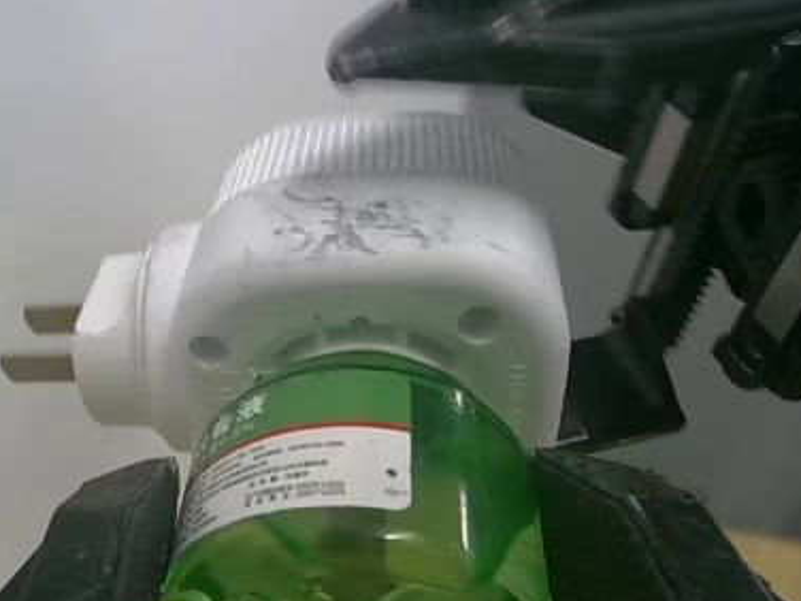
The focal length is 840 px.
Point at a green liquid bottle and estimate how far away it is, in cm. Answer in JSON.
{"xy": [356, 553], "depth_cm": 7.8}
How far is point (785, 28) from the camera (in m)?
0.096
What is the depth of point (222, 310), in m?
0.097
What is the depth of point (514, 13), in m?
0.095
